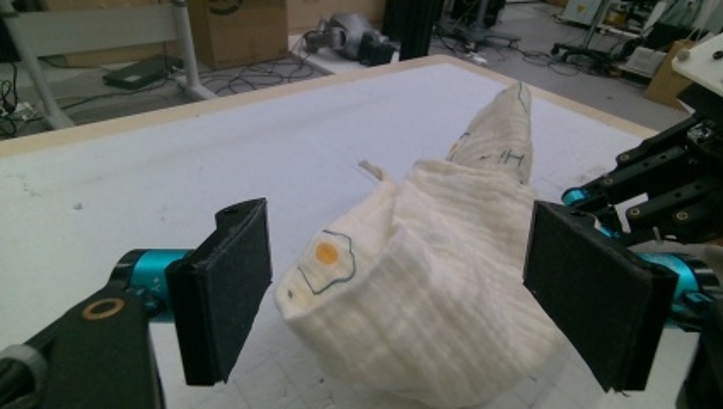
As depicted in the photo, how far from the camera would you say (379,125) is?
38.4 cm

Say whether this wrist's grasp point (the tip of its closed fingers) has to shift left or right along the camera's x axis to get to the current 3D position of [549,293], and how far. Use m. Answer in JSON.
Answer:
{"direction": "right", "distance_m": 0.036}

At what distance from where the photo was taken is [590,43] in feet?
11.092

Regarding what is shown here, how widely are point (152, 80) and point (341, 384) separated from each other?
2.224 metres

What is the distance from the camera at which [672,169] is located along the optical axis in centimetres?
23.0

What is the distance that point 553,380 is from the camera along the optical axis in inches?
7.10

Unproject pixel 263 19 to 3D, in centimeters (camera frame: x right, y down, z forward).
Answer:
(-58.1, -110.1, 220.4)

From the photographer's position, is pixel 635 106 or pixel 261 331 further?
pixel 635 106

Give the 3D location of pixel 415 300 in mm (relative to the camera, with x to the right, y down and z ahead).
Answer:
(19, 34, 128)

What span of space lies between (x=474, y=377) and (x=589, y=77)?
3.394m

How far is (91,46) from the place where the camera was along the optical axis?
147.7 cm

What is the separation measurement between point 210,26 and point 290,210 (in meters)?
2.157

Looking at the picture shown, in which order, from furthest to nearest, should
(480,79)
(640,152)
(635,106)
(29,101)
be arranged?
(635,106), (29,101), (480,79), (640,152)

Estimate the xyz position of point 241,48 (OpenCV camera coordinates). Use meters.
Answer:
(-0.715, -0.929, 2.209)

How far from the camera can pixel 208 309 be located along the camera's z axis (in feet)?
0.219

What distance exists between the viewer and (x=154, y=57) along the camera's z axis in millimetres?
2132

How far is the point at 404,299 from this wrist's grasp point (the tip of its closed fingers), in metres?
0.031

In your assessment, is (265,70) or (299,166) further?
(265,70)

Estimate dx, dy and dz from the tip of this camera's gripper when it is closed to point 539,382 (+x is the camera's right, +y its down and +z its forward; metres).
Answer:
(0.077, 0.081, 0.066)

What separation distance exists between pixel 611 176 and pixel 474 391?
0.199 meters

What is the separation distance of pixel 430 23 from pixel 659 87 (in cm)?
212.4

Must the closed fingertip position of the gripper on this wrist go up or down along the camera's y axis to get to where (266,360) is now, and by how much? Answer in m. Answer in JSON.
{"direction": "down", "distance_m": 0.068}

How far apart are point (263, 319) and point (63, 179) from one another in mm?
199

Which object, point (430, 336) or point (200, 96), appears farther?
point (200, 96)

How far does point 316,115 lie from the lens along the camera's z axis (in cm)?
38.9

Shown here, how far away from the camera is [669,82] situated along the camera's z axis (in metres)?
2.443

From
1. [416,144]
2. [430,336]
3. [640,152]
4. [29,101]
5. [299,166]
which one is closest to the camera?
[430,336]
